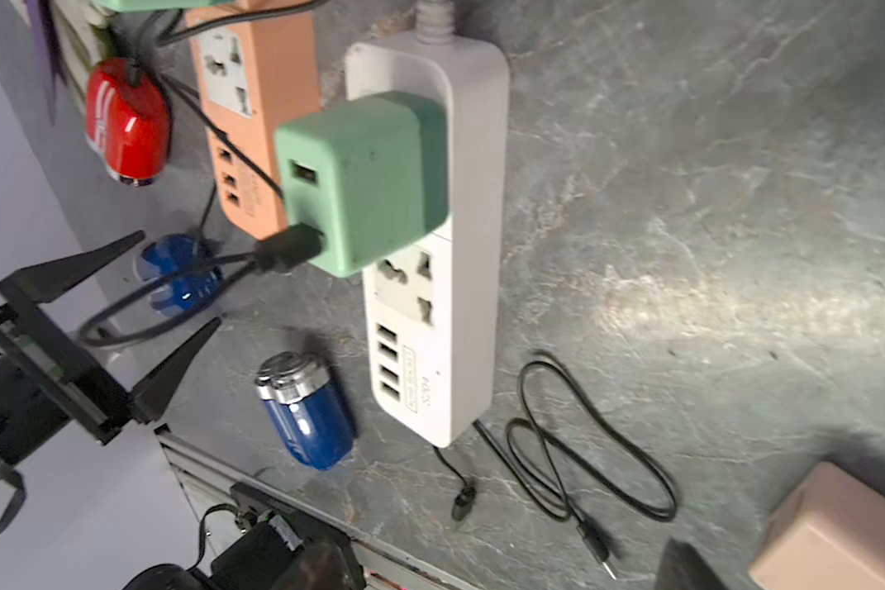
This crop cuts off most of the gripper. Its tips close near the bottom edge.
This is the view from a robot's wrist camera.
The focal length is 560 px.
- In the wrist cam view, is the peach power strip near (255, 62) up or down from where the gripper points, and by how much? Measure in m. Number only. Positive means up.
= +0.055
- In the direction the fingers point, how far is the white power strip near (432, 289) ahead of the jaws? Measure in m. Number only.
= 0.121
- Checking alignment with the peach power strip near (255, 62): does the arm go left or right?
= left
- Please report the left/right offset of the white power strip near (432, 289) from the gripper. Measure in m. Number only. Count left as positive.
= +0.025
- How far does the arm still need to advance before the fingertips are even with the peach power strip near (255, 62)? Measure in m. Number only.
= 0.173
